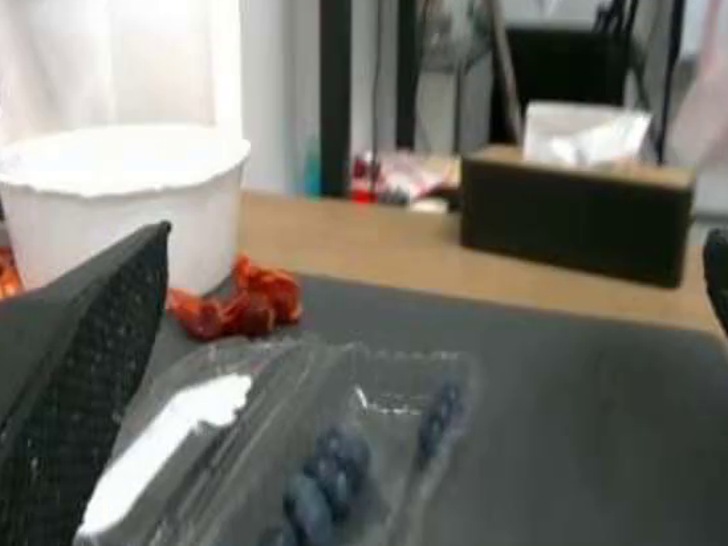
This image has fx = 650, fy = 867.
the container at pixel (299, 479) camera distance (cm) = 33.8
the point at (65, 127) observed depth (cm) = 93.5
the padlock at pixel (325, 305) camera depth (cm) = padlock not visible
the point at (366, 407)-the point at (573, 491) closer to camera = point at (573, 491)
